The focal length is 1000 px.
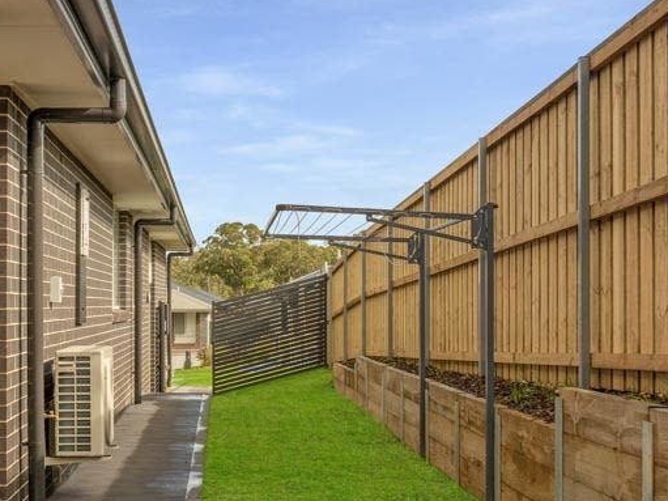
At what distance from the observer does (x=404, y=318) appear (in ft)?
37.8

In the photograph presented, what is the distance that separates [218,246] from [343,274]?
37.0m

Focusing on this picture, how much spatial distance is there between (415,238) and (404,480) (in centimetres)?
323

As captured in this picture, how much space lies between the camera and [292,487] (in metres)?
6.97

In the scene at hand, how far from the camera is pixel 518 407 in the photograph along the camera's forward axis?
19.4ft

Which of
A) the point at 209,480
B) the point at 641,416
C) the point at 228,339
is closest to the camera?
the point at 641,416

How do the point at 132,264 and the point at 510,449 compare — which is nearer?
the point at 510,449

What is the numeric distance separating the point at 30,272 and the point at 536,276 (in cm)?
315

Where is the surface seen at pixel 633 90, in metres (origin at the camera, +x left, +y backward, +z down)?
(-1.38, -4.92, -0.73)

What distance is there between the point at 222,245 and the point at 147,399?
38.5m

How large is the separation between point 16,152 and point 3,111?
1.07 feet

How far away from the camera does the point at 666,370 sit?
174 inches

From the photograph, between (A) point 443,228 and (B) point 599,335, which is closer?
(B) point 599,335

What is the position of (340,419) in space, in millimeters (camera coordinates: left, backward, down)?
(-67, -11585, 1979)

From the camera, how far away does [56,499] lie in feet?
21.7

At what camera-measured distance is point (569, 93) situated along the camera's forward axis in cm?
582

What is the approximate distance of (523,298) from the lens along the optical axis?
21.7ft

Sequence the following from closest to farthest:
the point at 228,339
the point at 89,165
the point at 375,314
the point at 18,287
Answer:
the point at 18,287 < the point at 89,165 < the point at 375,314 < the point at 228,339

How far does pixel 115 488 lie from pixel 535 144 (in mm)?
3765

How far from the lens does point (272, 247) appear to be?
50199 mm

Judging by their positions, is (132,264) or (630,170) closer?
(630,170)

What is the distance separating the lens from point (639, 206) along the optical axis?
4.80 m

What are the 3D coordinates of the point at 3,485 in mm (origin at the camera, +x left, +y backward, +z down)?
(1882, -5427, 1335)
